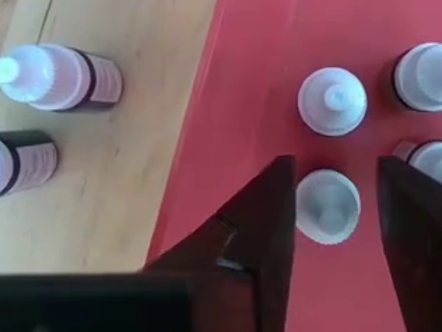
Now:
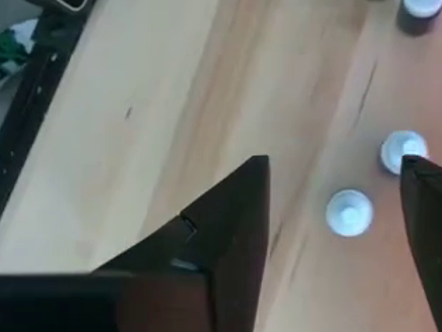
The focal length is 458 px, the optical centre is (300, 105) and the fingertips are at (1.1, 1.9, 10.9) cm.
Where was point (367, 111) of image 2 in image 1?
[58, 14]
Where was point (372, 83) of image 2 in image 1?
out of view
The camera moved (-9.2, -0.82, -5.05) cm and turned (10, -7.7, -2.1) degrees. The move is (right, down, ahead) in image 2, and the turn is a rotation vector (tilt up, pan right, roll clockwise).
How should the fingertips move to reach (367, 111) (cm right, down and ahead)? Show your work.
In image 1: (58, 14)
Lens distortion: small
Corrected for the turn = (58, 14) rotated by (-10, 7.7, 2.1) degrees = (138, 91)
Parallax in x = 138 - 367 = -229 px
Pixels from centre = 138 - 300 = -162 px
Depth = (focal length × move right - pixels from centre × move ahead) / parallax = (458 × (-9.2) - (-162) × (-5.05)) / (-229) = (-4213.6 - 818.1) / (-229) = -5031.7 / (-229) = 22.0 cm
Right of the camera = (x - centre x) × depth / focal length = (367 - 300) × 22.0 / 458 = 3.2 cm
Down from the camera = (y - centre y) × depth / focal length = (111 - 105) × 22.0 / 458 = 0.3 cm
Offset = (right, down, depth) - fingertips = (3.2, 0.3, 22.0) - (1.1, 1.9, 10.9) = (2.1, -1.6, 11.1) cm
If I closed now, would that point be between the fingertips? no
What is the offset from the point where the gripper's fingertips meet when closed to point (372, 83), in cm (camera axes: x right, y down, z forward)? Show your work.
In image 1: out of view, so can't triangulate
Estimated depth ≈ 22.0 cm
Right of the camera = (x - centre x) × depth / focal length = (372 - 300) × 22.0 / 458 = 3.5 cm
Down from the camera = (y - centre y) × depth / focal length = (83 - 105) × 22.0 / 458 = -1.1 cm
Offset = (right, down, depth) - fingertips = (3.5, -1.1, 22.0) - (1.1, 1.9, 10.9) = (2.4, -3.0, 11.1) cm
If I closed now, would that point be between the fingertips? no
